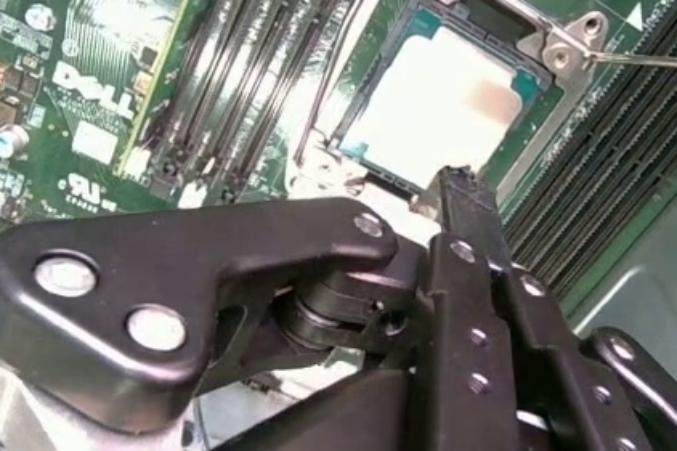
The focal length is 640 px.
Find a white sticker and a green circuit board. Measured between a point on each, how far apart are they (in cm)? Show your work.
White sticker: pixel (95, 143), depth: about 21.4 cm
Green circuit board: pixel (84, 63), depth: about 20.0 cm
Difference across the image: about 2.3 cm
Depth difference = 21.4 - 20.0 = 1.4 cm
Total distance = sqrt(difference across the image^2 + depth difference^2) = sqrt(2.3^2 + 1.4^2) = 2.7 cm
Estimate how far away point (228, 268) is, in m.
0.088
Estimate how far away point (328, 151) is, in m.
0.211
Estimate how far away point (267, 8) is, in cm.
18.9
